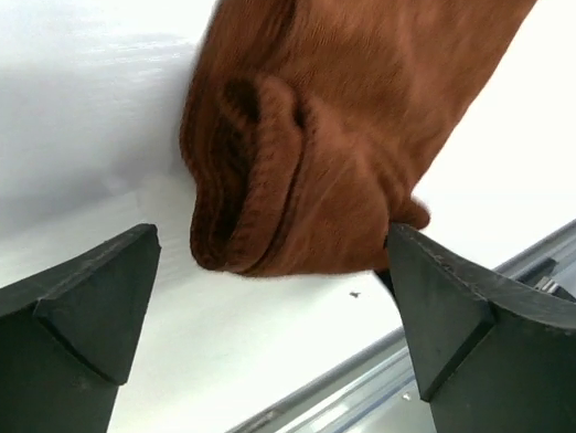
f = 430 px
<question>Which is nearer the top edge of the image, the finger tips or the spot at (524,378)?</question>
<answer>the finger tips</answer>
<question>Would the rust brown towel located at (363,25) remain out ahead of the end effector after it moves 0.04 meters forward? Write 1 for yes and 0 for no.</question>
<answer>1</answer>
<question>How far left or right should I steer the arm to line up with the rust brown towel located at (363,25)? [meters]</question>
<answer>right by 0.038 meters</answer>
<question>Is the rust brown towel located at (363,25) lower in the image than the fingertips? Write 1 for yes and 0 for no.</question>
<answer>0</answer>
